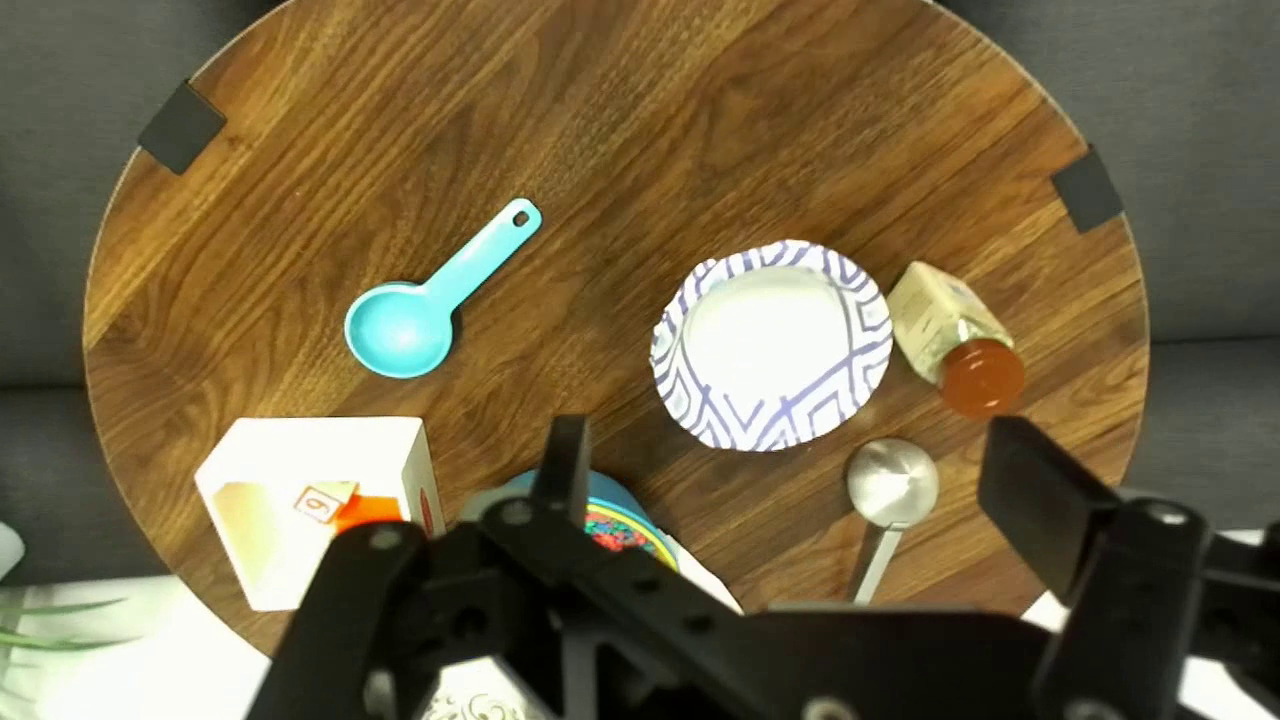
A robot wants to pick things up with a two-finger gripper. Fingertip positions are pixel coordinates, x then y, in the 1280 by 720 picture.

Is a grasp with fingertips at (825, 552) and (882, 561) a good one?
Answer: No

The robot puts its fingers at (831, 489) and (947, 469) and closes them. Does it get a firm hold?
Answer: Yes

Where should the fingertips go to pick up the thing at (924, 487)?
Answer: [[829, 502], [947, 482]]

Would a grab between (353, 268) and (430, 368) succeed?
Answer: Yes

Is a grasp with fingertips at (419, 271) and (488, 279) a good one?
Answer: No

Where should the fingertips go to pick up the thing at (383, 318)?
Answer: [[427, 246], [477, 306]]

